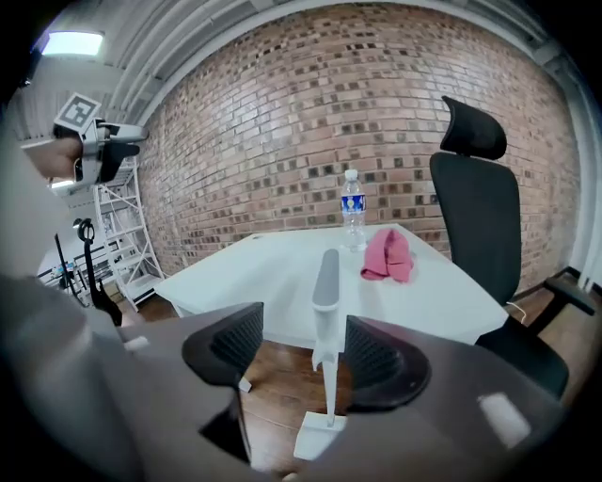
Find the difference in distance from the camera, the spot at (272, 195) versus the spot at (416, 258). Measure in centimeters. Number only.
44.8
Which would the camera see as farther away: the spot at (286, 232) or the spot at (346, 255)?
spot at (286, 232)
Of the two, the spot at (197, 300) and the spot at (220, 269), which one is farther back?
spot at (220, 269)
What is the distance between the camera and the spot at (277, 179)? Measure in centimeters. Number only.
70.3
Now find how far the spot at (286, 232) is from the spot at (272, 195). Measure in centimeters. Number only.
21.8
